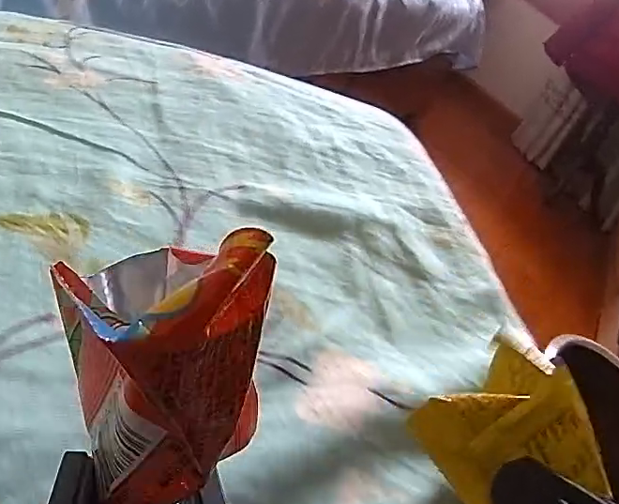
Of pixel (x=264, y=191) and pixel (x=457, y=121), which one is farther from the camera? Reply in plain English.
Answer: In terms of distance to the camera, between pixel (x=457, y=121) and pixel (x=264, y=191) the larger belongs to pixel (x=457, y=121).
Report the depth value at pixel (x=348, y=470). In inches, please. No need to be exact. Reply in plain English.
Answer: The camera sees pixel (x=348, y=470) at a depth of 7 in.
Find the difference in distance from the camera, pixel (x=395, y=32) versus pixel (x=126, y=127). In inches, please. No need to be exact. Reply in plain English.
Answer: The depth gap between pixel (x=126, y=127) and the farther pixel (x=395, y=32) is 34 in.
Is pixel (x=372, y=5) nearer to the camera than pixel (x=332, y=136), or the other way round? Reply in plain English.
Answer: Of pixel (x=332, y=136) and pixel (x=372, y=5), the lower depth value goes to pixel (x=332, y=136).
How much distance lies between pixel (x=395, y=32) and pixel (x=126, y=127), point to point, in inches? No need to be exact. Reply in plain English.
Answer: From pixel (x=395, y=32) to pixel (x=126, y=127) it is 39 in.
